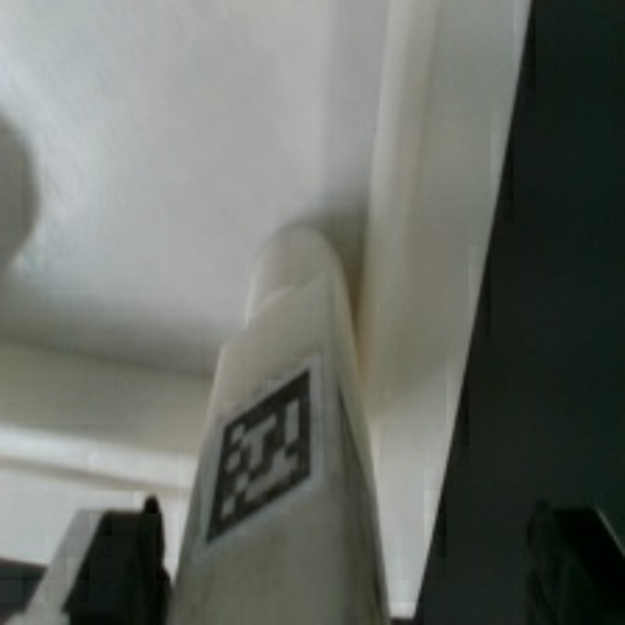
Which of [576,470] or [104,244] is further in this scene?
[576,470]

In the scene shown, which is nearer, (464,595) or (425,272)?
(425,272)

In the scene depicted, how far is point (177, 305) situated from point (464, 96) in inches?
3.75

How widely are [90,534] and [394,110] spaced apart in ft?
0.284

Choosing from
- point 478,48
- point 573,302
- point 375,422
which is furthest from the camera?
point 573,302

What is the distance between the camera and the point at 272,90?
13.0 centimetres

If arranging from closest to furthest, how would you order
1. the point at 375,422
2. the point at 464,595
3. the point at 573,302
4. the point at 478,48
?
1. the point at 478,48
2. the point at 375,422
3. the point at 573,302
4. the point at 464,595

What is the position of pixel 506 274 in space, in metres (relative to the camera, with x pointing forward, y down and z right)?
(0.149, -0.006, 0.064)

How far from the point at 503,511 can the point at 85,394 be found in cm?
15.5

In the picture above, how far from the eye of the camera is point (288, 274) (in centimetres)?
12.7

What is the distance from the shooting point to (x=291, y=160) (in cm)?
13.6

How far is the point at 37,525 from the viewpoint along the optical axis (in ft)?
0.447

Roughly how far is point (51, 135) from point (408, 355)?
0.111 metres

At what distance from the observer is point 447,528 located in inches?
6.90

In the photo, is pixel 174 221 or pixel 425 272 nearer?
pixel 425 272

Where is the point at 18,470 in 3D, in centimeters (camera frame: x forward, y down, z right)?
(13.3, 2.7, -9.0)

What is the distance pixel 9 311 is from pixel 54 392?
21mm

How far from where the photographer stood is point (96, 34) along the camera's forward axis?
125 mm

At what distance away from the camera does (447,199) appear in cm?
11.2

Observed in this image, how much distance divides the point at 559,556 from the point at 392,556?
68 millimetres

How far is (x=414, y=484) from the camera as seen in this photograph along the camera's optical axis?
5.27 inches

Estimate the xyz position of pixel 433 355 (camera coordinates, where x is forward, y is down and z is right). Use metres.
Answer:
(0.123, 0.008, 0.033)

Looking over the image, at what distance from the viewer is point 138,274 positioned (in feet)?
0.469
